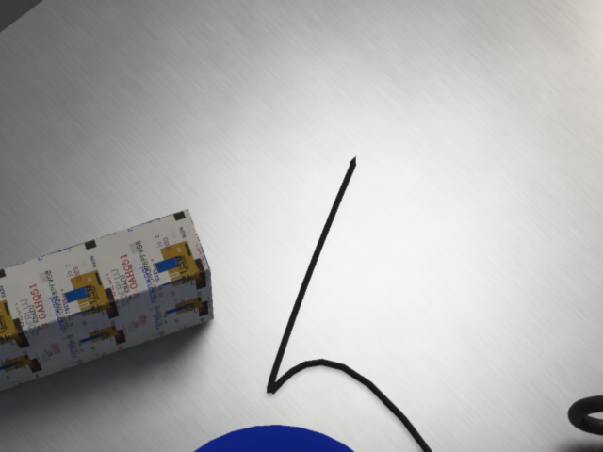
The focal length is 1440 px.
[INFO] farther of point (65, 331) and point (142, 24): point (142, 24)
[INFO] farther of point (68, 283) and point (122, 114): point (122, 114)
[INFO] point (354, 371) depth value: 90.5 cm
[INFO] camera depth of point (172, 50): 98.4 cm
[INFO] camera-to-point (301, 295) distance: 92.1 cm
